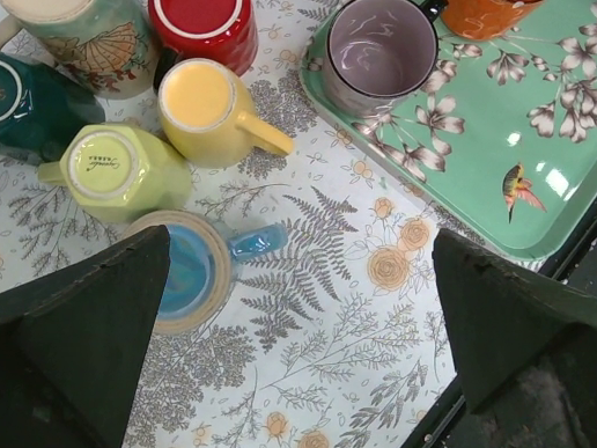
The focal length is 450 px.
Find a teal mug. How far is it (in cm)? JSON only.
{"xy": [20, 109], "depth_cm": 31.3}
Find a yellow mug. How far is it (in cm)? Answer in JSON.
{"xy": [211, 123], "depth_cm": 32.7}
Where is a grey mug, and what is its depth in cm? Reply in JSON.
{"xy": [383, 37], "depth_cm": 41.7}
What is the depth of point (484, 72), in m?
0.449
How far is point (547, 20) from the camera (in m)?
0.460
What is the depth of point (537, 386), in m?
0.082
